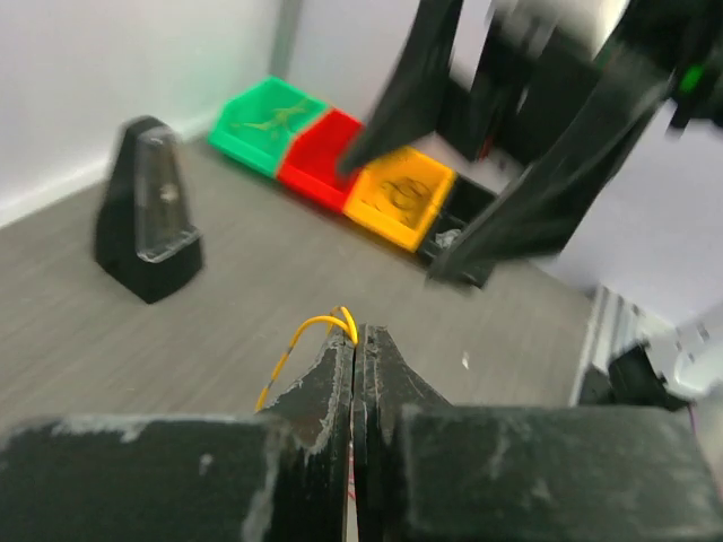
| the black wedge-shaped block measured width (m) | 0.107 |
